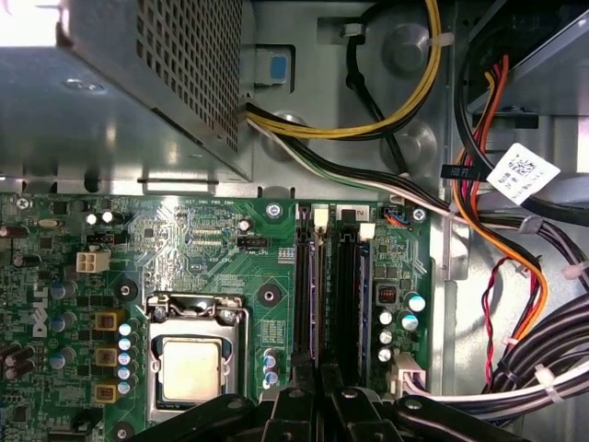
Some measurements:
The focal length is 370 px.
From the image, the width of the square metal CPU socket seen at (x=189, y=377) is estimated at 1.2 in.
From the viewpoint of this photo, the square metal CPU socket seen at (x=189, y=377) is 7.1 in away.
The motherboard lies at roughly 7.3 in from the camera.
